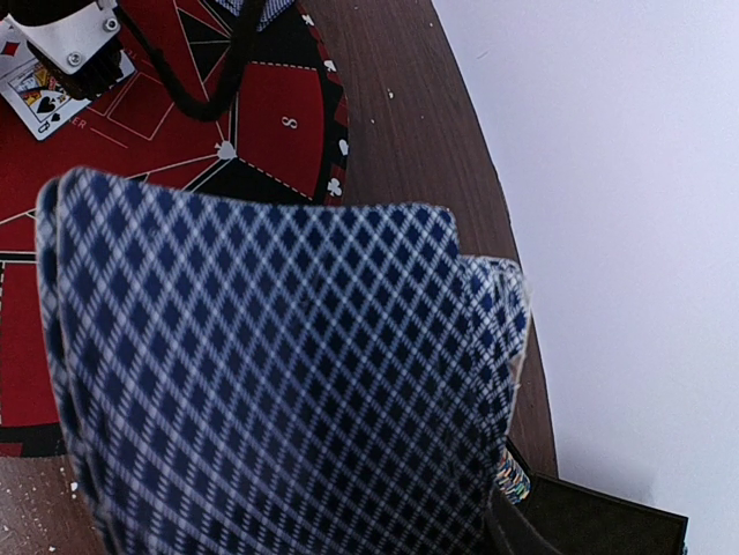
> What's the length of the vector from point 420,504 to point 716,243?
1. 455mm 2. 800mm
1
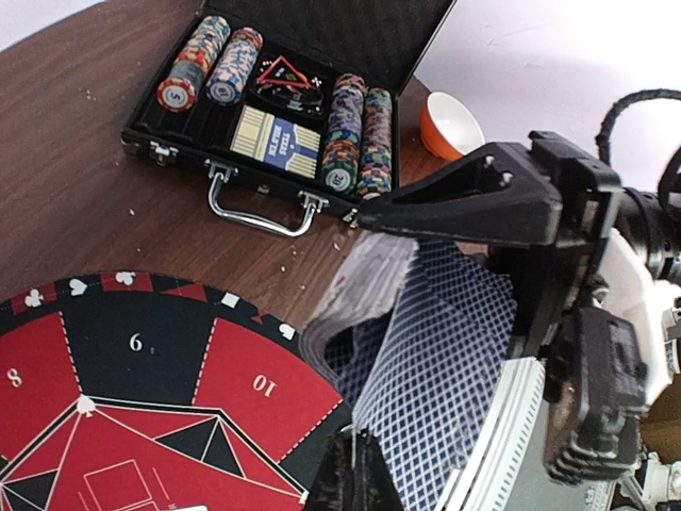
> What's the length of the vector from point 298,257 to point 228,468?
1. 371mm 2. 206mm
2
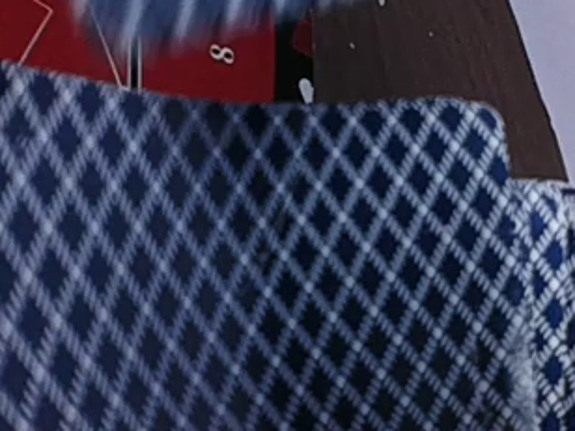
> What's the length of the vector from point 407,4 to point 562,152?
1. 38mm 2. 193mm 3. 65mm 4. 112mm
2
